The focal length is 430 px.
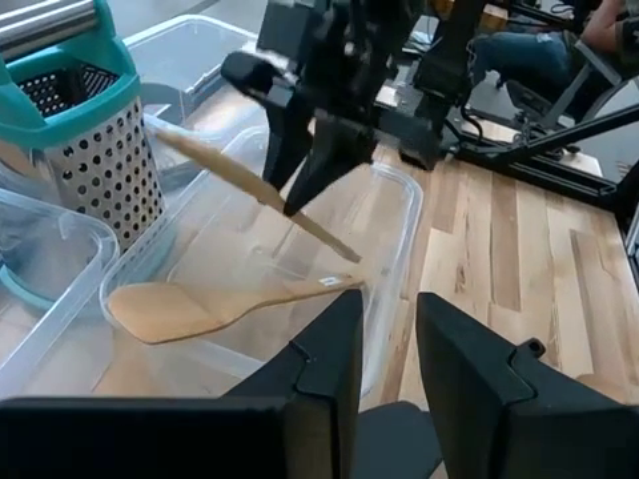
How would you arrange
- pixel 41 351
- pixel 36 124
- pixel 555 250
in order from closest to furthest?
pixel 41 351 < pixel 36 124 < pixel 555 250

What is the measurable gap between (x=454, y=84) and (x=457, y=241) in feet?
0.86

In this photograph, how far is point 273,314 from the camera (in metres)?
0.47

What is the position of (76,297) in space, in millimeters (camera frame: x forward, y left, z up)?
(280, 151, -36)

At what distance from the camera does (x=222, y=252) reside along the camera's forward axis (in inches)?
20.54

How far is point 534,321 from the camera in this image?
0.57 m

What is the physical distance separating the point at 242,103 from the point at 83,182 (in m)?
0.46

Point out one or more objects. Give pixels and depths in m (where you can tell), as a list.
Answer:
- grater (56, 147): 0.316 m
- held spatula (242, 180)

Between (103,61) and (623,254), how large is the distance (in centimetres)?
82.5

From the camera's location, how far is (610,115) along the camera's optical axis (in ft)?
2.33

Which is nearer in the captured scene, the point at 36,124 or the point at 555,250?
the point at 36,124

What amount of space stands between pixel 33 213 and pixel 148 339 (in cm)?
15.8

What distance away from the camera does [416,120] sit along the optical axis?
0.28 metres

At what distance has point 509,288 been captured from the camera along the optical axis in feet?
1.98

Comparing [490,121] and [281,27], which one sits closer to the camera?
[281,27]

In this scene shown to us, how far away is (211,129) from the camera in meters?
0.69

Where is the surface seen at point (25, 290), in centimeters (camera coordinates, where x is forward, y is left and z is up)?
(41.6, 27.0, -4.8)

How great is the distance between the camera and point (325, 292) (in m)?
0.45
